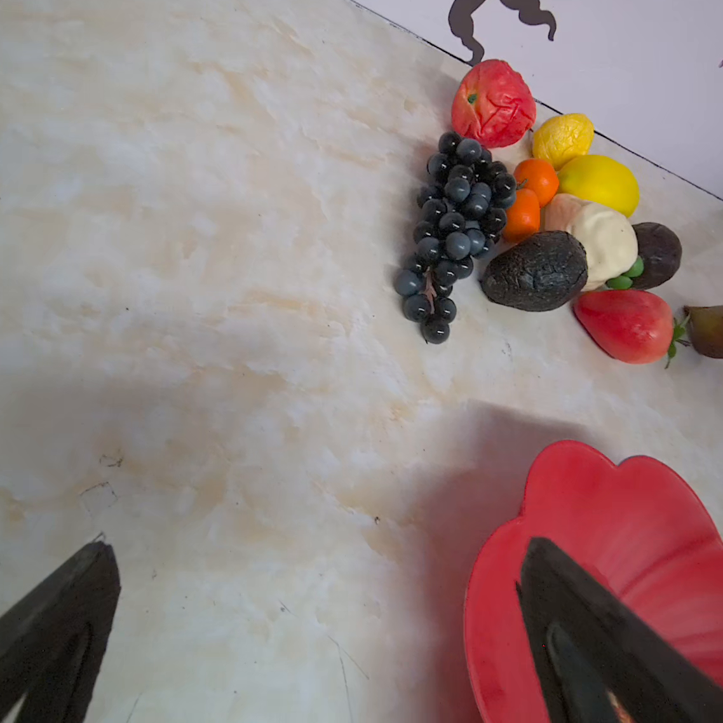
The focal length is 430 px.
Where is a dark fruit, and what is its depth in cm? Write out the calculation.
Position in the image: (533, 279)
Edge pixels: (518, 244), (556, 307)
Span in pixels = √((556 - 518)² + (307 - 244)²) = 74 px
Real span ≈ 5.5 cm
Depth = focal length · real span / span in pixels = 430 · 5.5 / 74 = 32.0 cm
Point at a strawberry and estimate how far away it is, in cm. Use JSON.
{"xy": [627, 319], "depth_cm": 35.5}
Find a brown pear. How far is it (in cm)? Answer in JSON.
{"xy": [720, 327], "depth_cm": 41.9}
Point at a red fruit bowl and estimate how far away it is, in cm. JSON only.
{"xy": [622, 518], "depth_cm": 27.3}
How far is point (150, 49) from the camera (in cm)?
31.0
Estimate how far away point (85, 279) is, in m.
0.228
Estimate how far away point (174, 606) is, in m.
0.188
